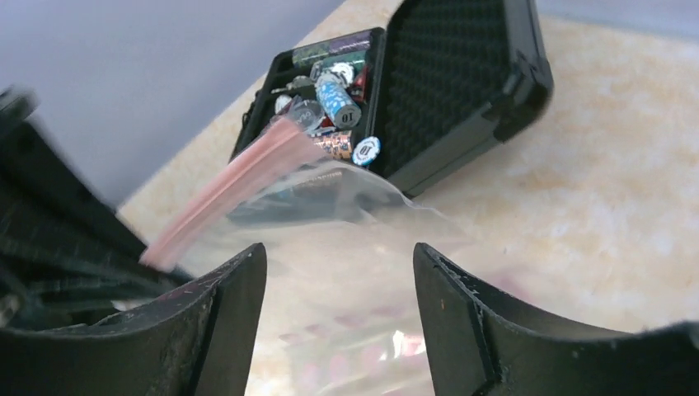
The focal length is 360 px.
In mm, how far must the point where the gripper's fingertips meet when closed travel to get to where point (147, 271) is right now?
112

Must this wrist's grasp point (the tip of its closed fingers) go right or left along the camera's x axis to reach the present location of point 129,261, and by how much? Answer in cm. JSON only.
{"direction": "left", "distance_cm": 11.0}

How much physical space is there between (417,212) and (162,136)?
56.5 centimetres

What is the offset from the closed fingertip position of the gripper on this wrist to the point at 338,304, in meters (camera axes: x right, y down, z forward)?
(-0.009, 0.098, 0.258)

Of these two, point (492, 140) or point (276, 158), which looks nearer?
point (276, 158)

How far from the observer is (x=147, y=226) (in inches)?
24.07

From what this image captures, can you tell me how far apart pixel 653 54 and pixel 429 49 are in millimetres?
268

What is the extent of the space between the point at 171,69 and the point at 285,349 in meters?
0.56

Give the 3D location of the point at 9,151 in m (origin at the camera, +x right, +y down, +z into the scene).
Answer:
(-0.140, -0.020, 0.145)

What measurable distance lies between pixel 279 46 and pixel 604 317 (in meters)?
0.76

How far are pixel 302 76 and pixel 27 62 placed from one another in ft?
1.37

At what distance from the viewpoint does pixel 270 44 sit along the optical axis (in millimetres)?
774

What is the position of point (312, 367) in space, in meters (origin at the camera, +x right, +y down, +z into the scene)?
(-0.040, 0.179, 0.380)

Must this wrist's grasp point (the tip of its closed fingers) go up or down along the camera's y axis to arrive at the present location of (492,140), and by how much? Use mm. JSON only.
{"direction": "up", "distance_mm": 69}

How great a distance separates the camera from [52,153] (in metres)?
0.16

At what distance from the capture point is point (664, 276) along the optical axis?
0.31m

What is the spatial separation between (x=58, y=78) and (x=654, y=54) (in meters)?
0.85

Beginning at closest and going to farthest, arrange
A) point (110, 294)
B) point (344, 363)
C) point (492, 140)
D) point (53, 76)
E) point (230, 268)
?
point (230, 268), point (110, 294), point (492, 140), point (344, 363), point (53, 76)

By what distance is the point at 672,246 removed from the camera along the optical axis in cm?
31.7

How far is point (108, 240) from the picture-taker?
177 millimetres

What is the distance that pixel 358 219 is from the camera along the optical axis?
1.435 ft

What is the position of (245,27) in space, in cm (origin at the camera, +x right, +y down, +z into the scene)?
(-21.2, -35.1, 72.0)

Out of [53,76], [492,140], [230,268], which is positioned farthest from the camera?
[53,76]

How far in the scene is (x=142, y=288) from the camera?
192 mm

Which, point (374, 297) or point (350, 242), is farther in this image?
point (350, 242)

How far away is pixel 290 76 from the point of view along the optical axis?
59.7 centimetres

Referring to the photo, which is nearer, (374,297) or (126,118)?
(374,297)
